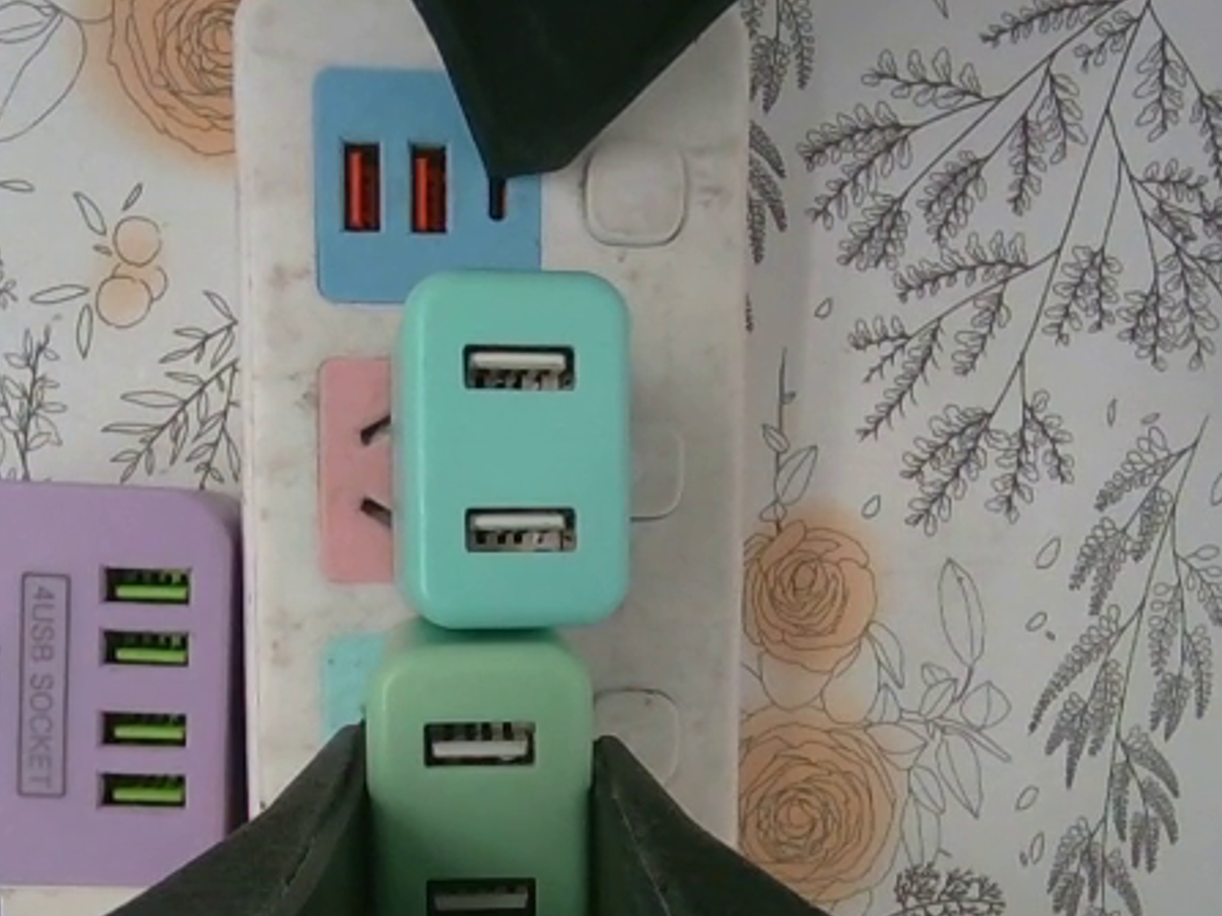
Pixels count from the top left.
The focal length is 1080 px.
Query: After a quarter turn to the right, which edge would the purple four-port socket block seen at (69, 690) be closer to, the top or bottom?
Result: Top
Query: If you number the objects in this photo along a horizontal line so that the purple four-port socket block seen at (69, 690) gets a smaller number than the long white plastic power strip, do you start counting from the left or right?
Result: Left
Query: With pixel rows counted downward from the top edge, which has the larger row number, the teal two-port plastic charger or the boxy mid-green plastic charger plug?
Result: The boxy mid-green plastic charger plug
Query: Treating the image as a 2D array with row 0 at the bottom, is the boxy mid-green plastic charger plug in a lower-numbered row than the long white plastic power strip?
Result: Yes
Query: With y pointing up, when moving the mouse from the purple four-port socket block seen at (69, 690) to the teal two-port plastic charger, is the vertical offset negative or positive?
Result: Positive
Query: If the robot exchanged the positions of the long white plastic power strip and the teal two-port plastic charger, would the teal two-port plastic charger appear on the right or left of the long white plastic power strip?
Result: Right
